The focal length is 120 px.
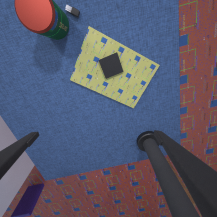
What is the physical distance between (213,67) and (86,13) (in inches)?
44.25

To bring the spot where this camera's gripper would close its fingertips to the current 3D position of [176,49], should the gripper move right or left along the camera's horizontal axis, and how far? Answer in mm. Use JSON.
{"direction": "right", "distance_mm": 213}

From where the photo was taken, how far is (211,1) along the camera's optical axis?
0.803 metres

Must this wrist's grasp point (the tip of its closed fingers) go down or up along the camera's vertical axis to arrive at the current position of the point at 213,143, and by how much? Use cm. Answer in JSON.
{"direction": "down", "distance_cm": 35.2}

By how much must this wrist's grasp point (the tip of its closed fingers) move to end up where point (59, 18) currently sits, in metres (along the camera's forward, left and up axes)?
(0.151, 0.093, 0.209)

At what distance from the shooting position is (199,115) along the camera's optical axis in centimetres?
114.9

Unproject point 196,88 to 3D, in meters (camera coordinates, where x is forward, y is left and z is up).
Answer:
(1.040, -0.755, 0.169)

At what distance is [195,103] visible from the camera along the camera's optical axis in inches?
43.17

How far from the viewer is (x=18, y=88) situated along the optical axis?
0.388 metres

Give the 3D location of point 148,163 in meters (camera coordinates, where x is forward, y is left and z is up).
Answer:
(1.371, -0.454, -0.618)

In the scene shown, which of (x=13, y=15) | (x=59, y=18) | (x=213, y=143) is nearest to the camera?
(x=59, y=18)

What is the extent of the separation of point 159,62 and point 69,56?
27.3 cm

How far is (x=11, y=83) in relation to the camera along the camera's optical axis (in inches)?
14.96

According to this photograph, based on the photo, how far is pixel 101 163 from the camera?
21.00 inches

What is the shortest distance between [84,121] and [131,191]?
155.9 cm

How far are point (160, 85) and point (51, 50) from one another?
1.168 feet

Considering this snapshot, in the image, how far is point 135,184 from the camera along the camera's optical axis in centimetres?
150.9

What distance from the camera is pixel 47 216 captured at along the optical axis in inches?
67.87

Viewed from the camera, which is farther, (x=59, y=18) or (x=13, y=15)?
(x=13, y=15)

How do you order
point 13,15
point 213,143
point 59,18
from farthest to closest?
1. point 213,143
2. point 13,15
3. point 59,18

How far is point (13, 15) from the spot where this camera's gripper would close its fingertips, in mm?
413

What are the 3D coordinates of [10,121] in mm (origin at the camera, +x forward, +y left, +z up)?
(433, 356, -45)

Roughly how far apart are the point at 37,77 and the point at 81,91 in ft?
0.469

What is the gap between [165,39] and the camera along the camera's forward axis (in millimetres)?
349

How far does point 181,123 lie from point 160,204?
1.309 metres

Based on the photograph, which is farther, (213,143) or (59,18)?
(213,143)
